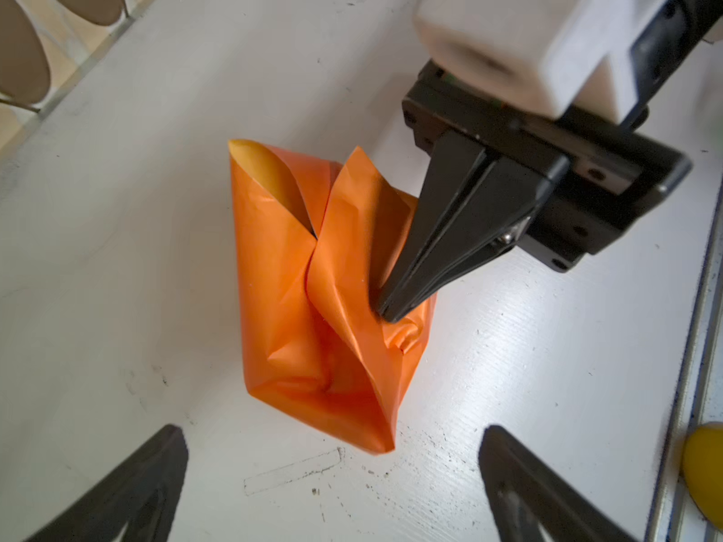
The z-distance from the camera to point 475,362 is 30.2 centimeters.
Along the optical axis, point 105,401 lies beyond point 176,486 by 16.5 centimeters.
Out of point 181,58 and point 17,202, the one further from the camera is point 181,58.
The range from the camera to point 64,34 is 31.8 centimeters.
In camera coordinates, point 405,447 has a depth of 27.5 centimeters.
